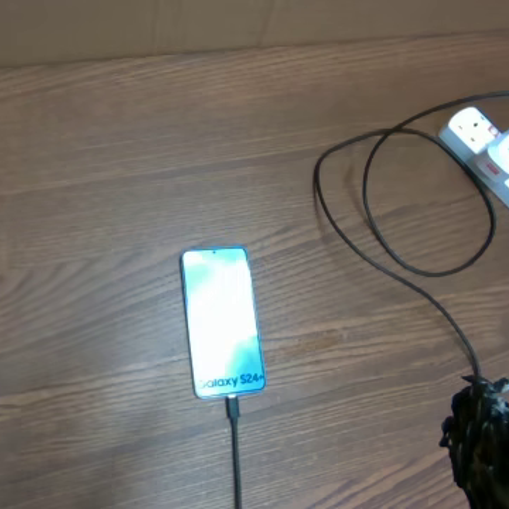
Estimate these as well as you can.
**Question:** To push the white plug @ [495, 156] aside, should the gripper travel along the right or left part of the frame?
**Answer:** right

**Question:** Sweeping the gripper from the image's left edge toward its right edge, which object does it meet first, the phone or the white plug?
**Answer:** the phone

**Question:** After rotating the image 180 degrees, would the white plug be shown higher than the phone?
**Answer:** no

